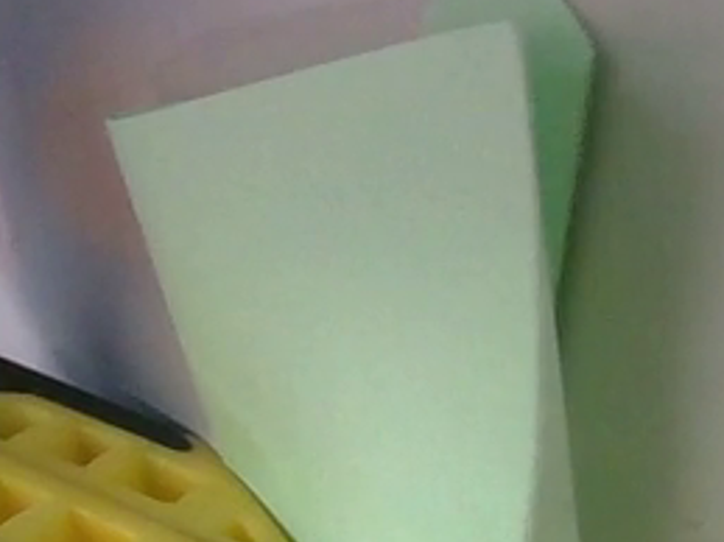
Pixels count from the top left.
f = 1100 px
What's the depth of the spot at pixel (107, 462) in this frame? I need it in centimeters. 14.4
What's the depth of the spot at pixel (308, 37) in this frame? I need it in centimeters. 10.9
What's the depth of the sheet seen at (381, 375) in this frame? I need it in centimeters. 10.5
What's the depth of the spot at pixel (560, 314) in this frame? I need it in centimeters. 8.6
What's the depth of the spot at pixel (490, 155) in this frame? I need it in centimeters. 8.4
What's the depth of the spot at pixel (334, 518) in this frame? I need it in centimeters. 12.2
